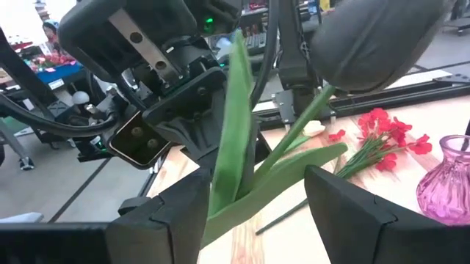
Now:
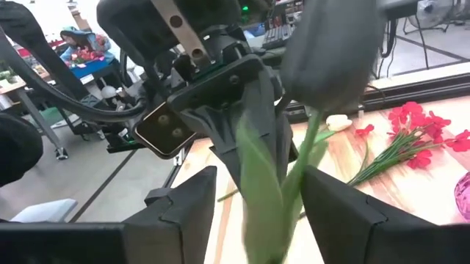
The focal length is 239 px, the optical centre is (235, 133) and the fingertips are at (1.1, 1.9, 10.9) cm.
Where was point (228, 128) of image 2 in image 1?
[202, 136]
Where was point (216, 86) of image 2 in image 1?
[185, 98]
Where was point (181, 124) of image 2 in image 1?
[156, 135]
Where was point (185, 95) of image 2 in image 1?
[159, 110]
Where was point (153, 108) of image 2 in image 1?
[126, 121]
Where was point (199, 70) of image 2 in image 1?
[169, 85]
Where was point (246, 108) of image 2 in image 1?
[216, 116]
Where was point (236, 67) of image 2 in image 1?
[203, 80]
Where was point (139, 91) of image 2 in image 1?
[110, 105]
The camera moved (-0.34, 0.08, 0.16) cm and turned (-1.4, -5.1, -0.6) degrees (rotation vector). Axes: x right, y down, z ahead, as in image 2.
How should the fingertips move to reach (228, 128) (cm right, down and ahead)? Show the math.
Same point in image 1: (202, 136)
Lens distortion: small
Without the rotation = (202, 136) rotated by (1.4, 5.1, 0.6) degrees = (223, 130)
Disparity in x = 223 - 228 = -5 px, too small to triangulate
Estimated depth ≈ 13.6 cm
Right of the camera = (x - centre x) × depth / focal length = (228 - 235) × 13.6 / 239 = -0.4 cm
Down from the camera = (y - centre y) × depth / focal length = (128 - 133) × 13.6 / 239 = -0.3 cm
Offset = (right, down, depth) - fingertips = (-0.4, -0.3, 13.6) - (1.1, 1.9, 10.9) = (-1.5, -2.2, 2.7) cm
Between the fingers? no
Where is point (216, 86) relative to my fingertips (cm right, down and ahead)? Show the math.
Same point in image 1: (185, 98)
Lens distortion: small
Without the rotation = (185, 98) rotated by (1.4, 5.1, 0.6) degrees = (207, 92)
Disparity in x = 207 - 216 = -9 px, too small to triangulate
Estimated depth ≈ 13.5 cm
Right of the camera = (x - centre x) × depth / focal length = (216 - 235) × 13.5 / 239 = -1.1 cm
Down from the camera = (y - centre y) × depth / focal length = (86 - 133) × 13.5 / 239 = -2.7 cm
Offset = (right, down, depth) - fingertips = (-1.1, -2.7, 13.5) - (1.1, 1.9, 10.9) = (-2.2, -4.6, 2.6) cm
Between the fingers? no
